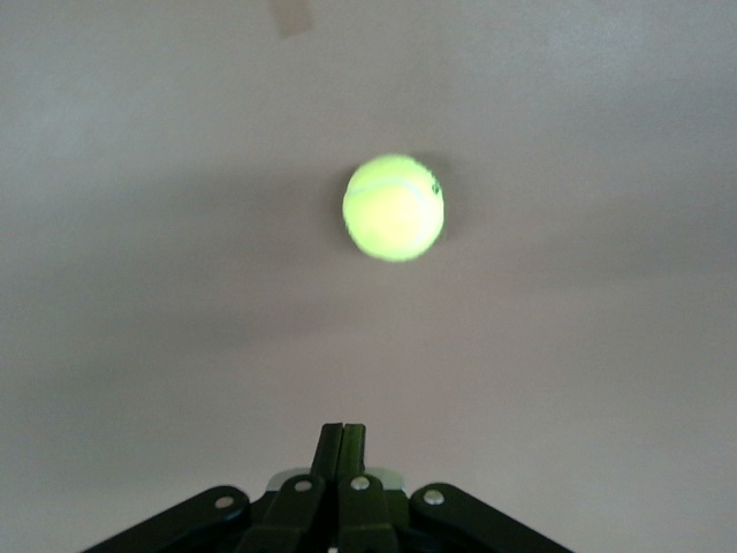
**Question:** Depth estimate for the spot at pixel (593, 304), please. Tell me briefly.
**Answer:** Around 35.4 centimetres.

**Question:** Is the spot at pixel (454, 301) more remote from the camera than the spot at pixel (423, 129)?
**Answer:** Yes

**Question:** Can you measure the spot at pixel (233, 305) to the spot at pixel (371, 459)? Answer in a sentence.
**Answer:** I'd say 19.0 centimetres.

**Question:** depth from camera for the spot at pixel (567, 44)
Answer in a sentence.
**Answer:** It's 28.5 centimetres away.

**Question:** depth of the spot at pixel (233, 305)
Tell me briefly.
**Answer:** Depth: 35.2 centimetres.

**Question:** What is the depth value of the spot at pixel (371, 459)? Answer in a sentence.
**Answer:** I'd say 41.0 centimetres.

